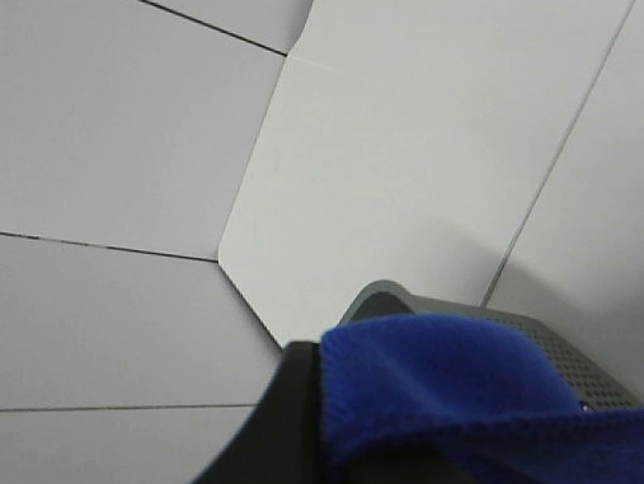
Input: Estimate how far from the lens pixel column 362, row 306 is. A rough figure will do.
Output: The depth is 54 cm.
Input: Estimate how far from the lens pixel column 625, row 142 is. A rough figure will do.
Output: The depth is 57 cm.
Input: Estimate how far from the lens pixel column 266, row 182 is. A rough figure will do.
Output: The depth is 107 cm.
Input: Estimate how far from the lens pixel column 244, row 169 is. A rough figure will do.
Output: The depth is 112 cm.
